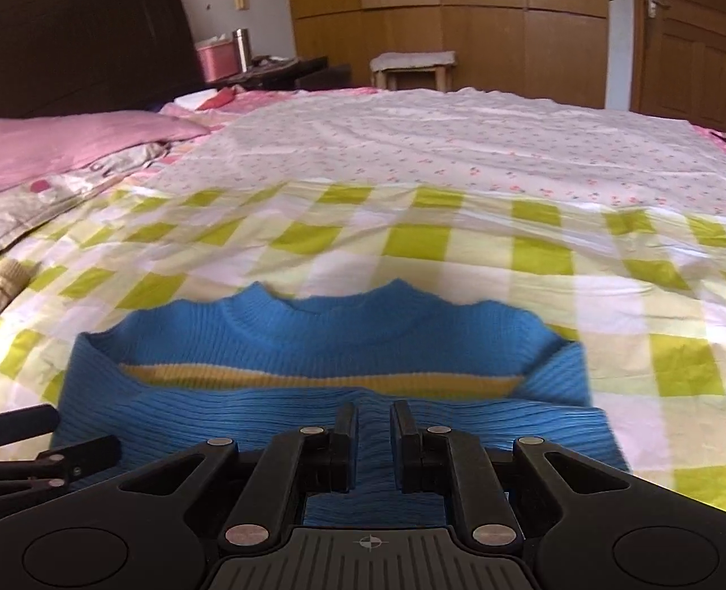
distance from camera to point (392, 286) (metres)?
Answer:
I'd say 0.307 metres.
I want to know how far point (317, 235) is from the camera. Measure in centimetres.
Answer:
Estimated at 41.5 centimetres.
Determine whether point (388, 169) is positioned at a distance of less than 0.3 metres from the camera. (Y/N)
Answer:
N
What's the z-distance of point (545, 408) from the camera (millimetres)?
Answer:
I'd estimate 186 millimetres.
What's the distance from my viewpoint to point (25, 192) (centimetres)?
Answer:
Estimated at 56.6 centimetres.
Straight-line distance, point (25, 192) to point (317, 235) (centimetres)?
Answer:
About 60.1 centimetres apart.
